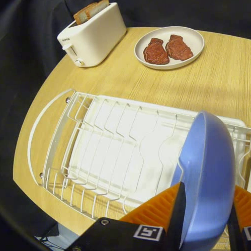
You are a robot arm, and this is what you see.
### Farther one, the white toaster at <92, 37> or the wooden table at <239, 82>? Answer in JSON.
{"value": "white toaster"}

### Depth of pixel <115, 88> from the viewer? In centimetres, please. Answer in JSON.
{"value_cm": 42.4}

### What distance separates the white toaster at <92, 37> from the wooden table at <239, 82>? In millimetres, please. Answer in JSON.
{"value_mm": 408}

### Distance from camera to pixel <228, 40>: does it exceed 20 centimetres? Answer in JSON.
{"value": true}

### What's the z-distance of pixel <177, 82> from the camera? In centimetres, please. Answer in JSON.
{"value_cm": 35.8}

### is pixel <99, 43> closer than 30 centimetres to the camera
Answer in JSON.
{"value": false}

